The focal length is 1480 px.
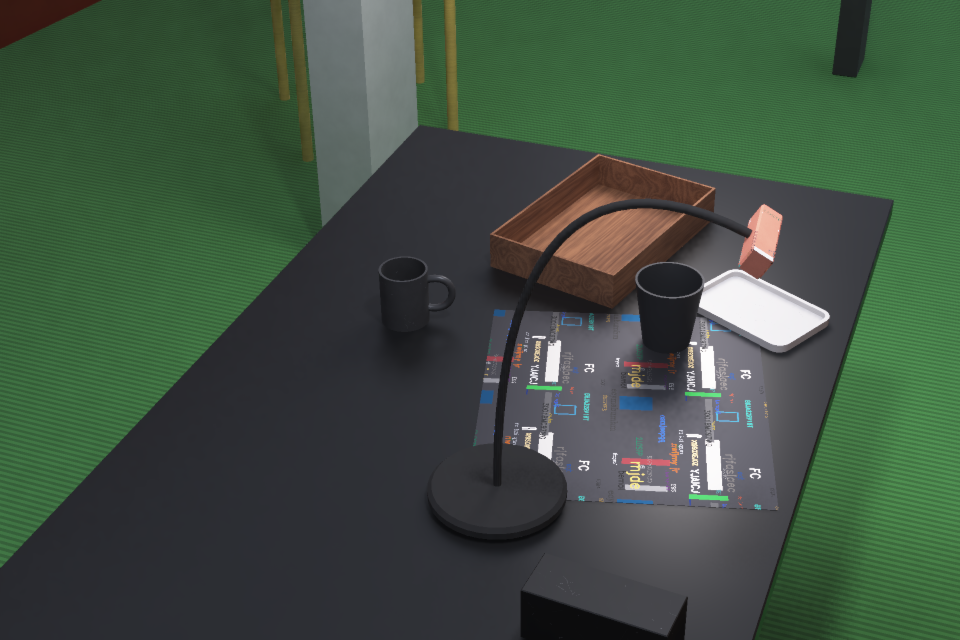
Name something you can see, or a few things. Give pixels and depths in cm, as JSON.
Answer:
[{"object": "bin", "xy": [605, 240], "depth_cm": 217.2}, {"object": "cup", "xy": [668, 305], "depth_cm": 187.6}]

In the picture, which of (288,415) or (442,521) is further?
(288,415)

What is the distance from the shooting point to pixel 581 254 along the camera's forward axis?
2140mm

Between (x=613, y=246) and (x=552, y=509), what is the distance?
60.9 centimetres

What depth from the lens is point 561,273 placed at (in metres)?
2.049

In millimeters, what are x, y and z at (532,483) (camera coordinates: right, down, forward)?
(60, 186, 1688)

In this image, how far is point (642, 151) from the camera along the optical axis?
3764mm

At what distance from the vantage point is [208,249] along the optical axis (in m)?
3.388

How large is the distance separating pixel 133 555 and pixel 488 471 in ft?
1.335

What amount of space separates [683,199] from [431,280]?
475mm

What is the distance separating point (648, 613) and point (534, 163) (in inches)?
42.80

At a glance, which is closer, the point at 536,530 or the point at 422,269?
the point at 536,530

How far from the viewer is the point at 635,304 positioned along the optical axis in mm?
2032

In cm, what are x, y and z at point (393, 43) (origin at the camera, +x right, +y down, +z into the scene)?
(-18.4, -58.7, 314.4)

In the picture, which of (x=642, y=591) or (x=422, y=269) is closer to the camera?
(x=642, y=591)

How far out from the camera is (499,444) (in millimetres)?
1650

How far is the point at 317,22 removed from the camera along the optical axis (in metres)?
3.016

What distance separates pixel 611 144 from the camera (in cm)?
379.9
